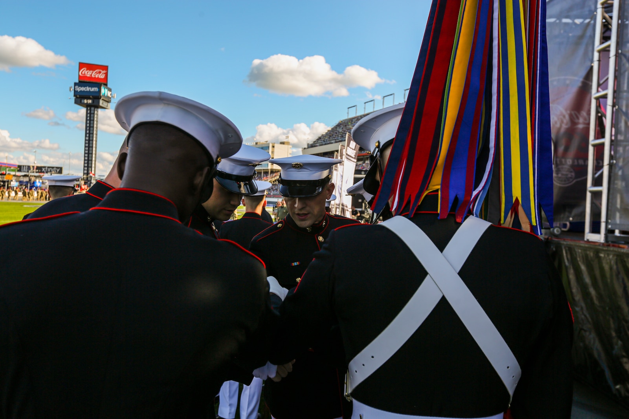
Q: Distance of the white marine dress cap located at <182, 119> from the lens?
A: 0.926 m
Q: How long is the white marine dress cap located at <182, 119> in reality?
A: 0.266 m
